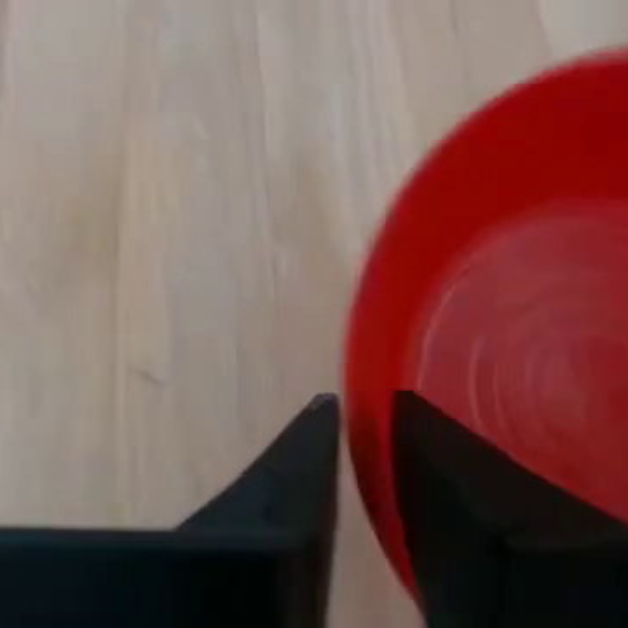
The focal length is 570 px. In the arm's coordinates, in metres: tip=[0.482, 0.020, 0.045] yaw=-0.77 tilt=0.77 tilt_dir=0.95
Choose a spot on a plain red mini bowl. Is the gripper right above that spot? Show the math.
Plain red mini bowl: pixel (590, 297)
Spot straight below the gripper: (359, 413)
Offset right in the picture ≈ 0.052 m
Offset up in the picture ≈ 0.028 m
Picture right, in the arm's axes = (cos(yaw), sin(yaw)) = (cos(-0.77), sin(-0.77)) = (0.718, -0.696)
Picture up, in the arm's axes = (-sin(yaw), cos(yaw)) = (0.696, 0.718)
Move = offset right × picture right + offset up × picture up = 0.052 × (0.718, -0.696) + 0.028 × (0.696, 0.718) = (0.057, -0.016) m
Target = tip + move = (0.482, 0.020) + (0.057, -0.016) = (0.539, 0.004) m
Distance to move = √(0.057² + (-0.016)²) = 0.059 m
Lined up (within 0.02 m)? 0.059 ≥ 0.02, so no
